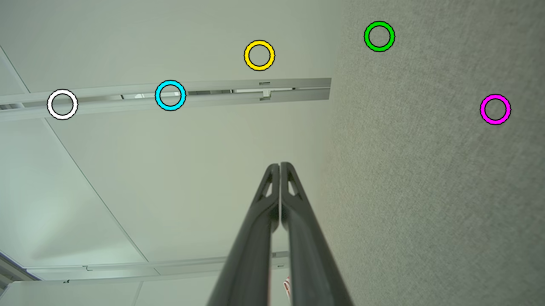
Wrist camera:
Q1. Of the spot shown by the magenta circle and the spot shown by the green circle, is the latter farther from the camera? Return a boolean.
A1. True

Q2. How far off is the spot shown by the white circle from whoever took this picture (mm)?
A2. 687 mm.

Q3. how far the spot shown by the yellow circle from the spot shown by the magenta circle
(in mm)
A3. 613 mm.

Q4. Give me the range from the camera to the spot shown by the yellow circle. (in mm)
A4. 636 mm.

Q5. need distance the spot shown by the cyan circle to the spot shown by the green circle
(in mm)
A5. 665 mm.

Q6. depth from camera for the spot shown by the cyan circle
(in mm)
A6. 699 mm.

